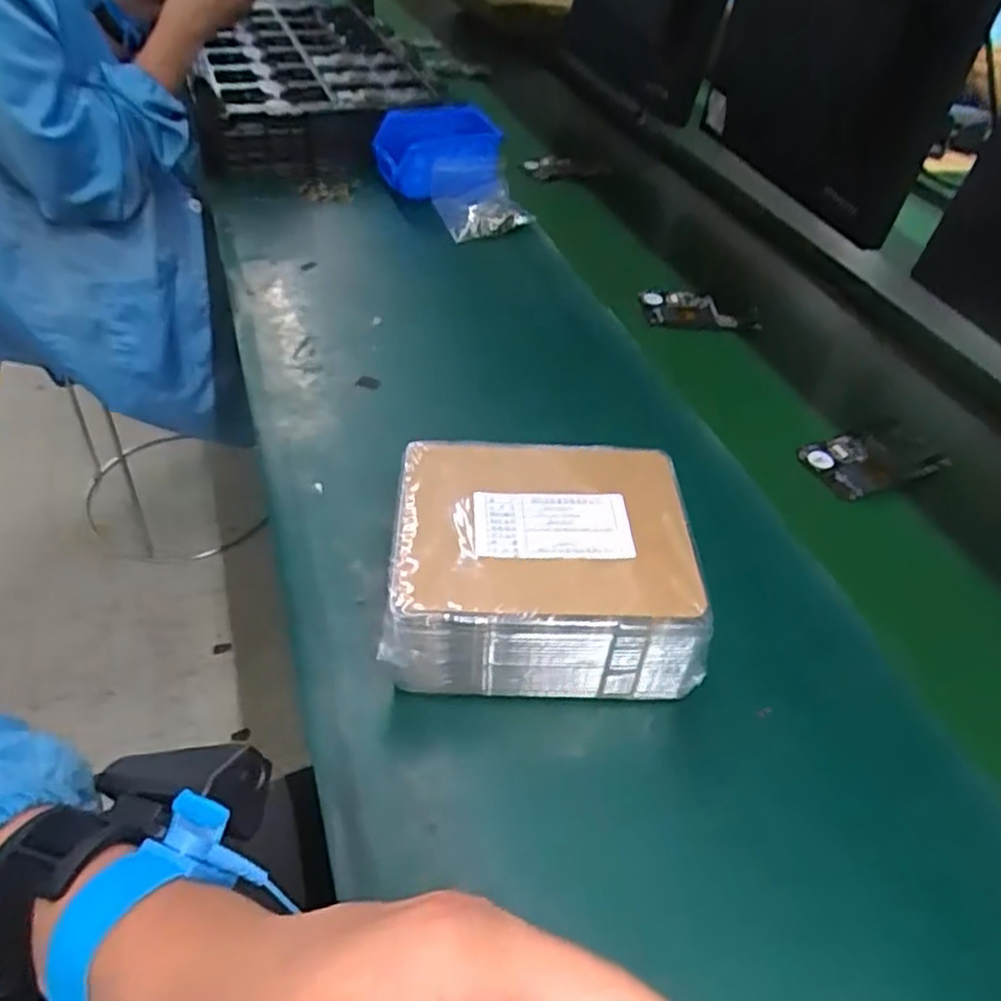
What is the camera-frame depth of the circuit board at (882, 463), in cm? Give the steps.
Opposite edges: (797, 451), (950, 464)
True size across the line of sight ≈ 13.0 cm
Size in the image = √((950 - 797)² + (464 - 451)²) = 154 px
Focal length ≈ 740 px
Distance from the camera = focal length · true size / size in the image = 740 · 13.0 / 154 = 62.5 cm
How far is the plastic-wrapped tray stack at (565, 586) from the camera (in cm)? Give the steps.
Opposite edges: (386, 591), (707, 591)
True size across the line of sight ≈ 19.4 cm
Size in the image = 707 - 386 = 321 px
Distance from the camera = focal length · true size / size in the image = 740 · 19.4 / 321 = 44.7 cm
